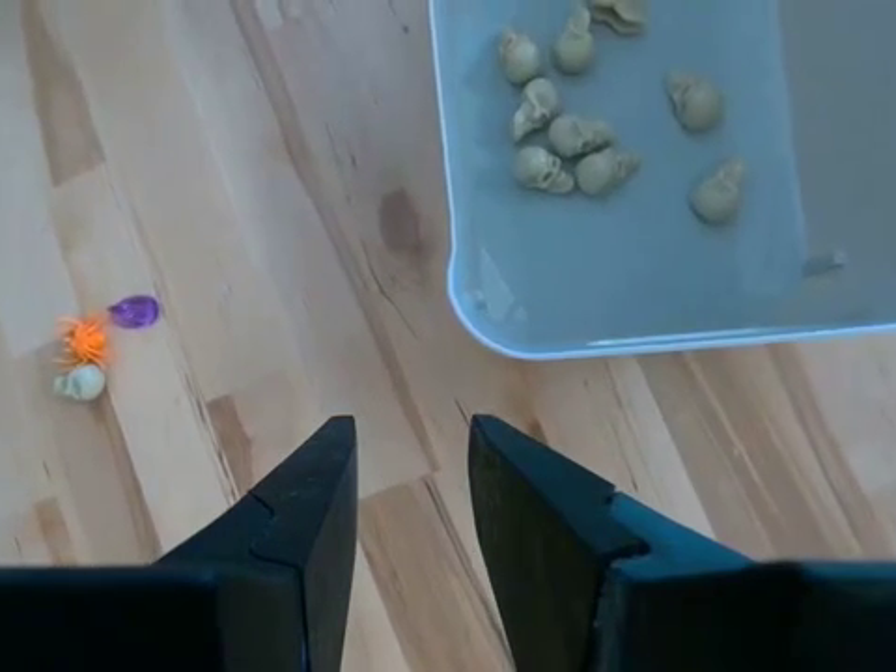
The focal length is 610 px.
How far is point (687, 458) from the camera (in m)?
0.233
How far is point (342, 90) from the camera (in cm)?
26.7
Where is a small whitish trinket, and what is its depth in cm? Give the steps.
Pixel: (81, 383)
Opposite edges: (55, 382), (105, 382)
Span in the image = 105 - 55 = 50 px
Physical span ≈ 2.4 cm
Distance from the camera = focal length × physical span / span in the image = 610 × 2.4 / 50 = 29.3 cm
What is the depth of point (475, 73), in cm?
25.2
